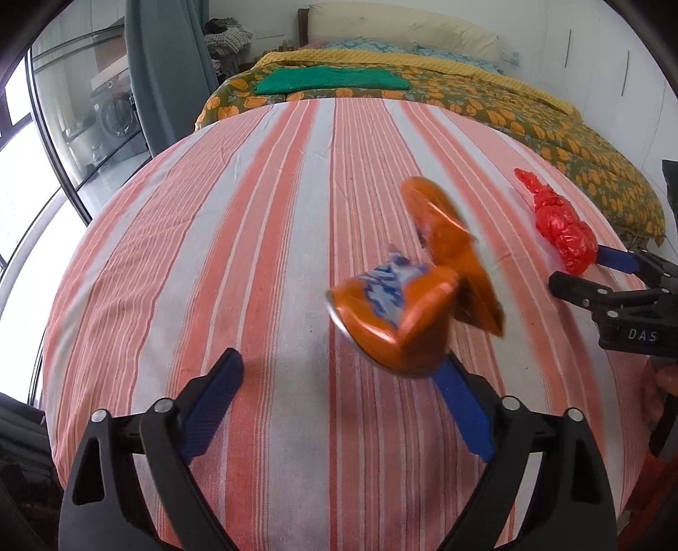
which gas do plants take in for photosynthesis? Carbon dioxide
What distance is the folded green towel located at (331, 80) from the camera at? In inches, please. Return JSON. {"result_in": 17.6}
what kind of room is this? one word Bedroom
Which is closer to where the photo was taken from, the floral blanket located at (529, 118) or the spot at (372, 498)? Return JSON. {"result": "spot at (372, 498)"}
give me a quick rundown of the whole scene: A dark gripper with blue pads is over a rounded surface covered in red and white striped cloth, with a crumpled orange packet near its right finger. Another gripper marked DAS is at the right, by a crinkled red plastic item. Behind is a bed with a flowered cover and a folded green cloth on it.
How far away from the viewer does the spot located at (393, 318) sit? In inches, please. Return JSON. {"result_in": 2.7}
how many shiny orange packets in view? Just one
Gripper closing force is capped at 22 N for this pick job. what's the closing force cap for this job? 22 N
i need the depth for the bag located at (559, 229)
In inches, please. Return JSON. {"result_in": 5.7}
